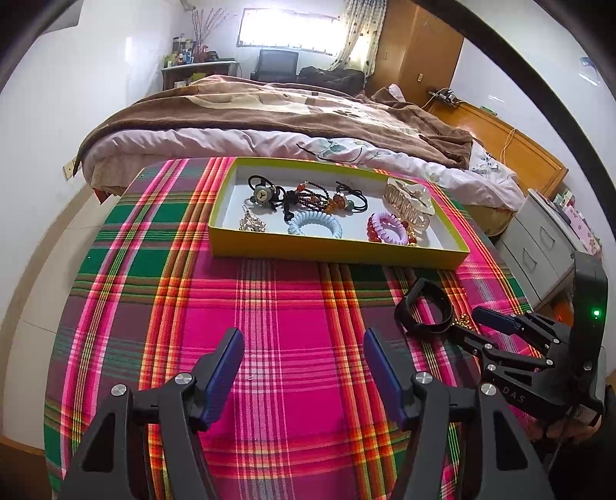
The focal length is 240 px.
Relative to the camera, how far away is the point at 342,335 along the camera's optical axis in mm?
175

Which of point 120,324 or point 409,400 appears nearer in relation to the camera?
point 409,400

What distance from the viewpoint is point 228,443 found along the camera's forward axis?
0.361ft

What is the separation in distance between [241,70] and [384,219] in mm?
2656

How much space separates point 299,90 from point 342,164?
1251 mm

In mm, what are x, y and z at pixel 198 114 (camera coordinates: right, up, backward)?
(-349, 507, -595)

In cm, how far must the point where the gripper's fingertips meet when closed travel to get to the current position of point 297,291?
6.7

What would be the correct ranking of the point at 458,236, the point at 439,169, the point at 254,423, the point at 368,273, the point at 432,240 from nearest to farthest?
the point at 254,423 → the point at 368,273 → the point at 458,236 → the point at 432,240 → the point at 439,169

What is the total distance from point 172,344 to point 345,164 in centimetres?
60.3

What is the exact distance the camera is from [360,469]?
0.109 meters

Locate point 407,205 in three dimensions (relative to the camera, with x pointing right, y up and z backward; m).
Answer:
(0.130, 0.081, -0.273)

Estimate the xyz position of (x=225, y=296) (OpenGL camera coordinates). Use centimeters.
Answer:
(-6.3, -2.2, -18.0)

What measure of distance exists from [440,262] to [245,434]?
0.246 m

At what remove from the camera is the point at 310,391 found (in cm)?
14.3

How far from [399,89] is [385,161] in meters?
1.668

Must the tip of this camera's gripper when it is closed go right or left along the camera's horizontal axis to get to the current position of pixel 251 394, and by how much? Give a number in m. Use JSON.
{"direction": "left", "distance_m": 0.035}

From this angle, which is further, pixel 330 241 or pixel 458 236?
pixel 458 236

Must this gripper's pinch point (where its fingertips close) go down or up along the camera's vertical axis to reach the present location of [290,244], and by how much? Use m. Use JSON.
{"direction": "up", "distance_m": 0.055}

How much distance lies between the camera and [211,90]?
30.66 inches

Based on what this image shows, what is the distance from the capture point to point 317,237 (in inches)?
7.54

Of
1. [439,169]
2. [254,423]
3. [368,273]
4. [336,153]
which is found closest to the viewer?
[254,423]

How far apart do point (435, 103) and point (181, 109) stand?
2.128 metres

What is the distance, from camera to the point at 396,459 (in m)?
0.114

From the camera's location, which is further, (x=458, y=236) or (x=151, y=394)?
(x=458, y=236)

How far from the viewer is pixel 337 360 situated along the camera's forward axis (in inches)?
6.35

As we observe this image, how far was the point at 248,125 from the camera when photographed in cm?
57.9

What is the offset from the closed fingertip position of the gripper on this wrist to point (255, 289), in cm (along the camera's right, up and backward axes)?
(-4.0, 1.8, -5.9)
